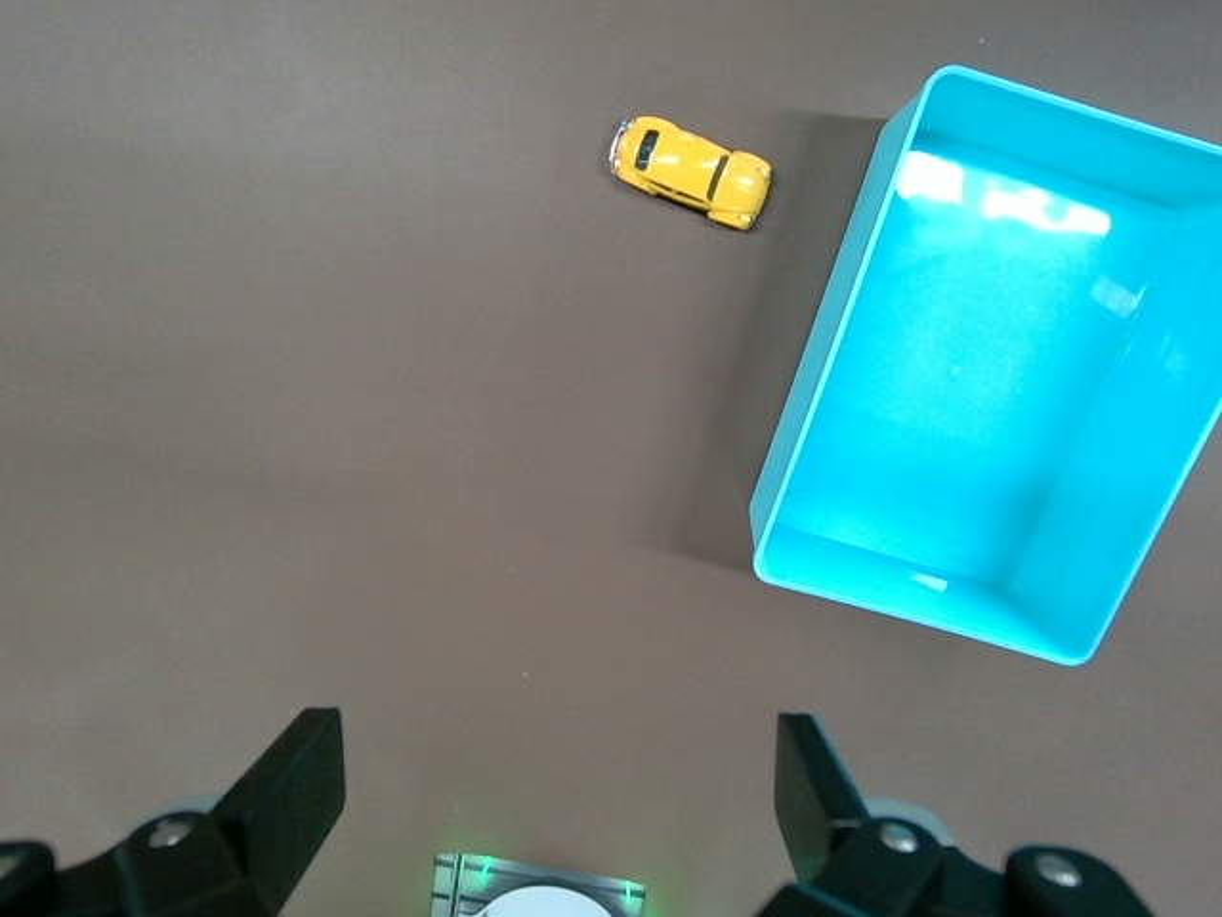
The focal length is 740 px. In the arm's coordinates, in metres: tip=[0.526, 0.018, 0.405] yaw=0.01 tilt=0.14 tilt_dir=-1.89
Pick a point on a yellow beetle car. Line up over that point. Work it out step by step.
Yellow beetle car: pixel (663, 161)
Where the gripper would land: (619, 407)
Error right in the picture ≈ 0.033 m
Error up in the picture ≈ 0.173 m
Picture right, in the arm's axes = (cos(yaw), sin(yaw)) = (cos(0.01), sin(0.01)) = (1.000, 0.010)
Picture up, in the arm's axes = (-sin(yaw), cos(yaw)) = (-0.010, 1.000)
Move = error right · picture right + error up · picture up = 0.033 · (1.000, 0.010) + 0.173 · (-0.010, 1.000) = (0.031, 0.173) m
New position = tip + move = (0.526, 0.018) + (0.031, 0.173) = (0.557, 0.191) m
Length of the move = √(0.031² + 0.173²) = 0.176 m
Lined up before moving (within 0.02 m)? 0.176 ≥ 0.02, so no
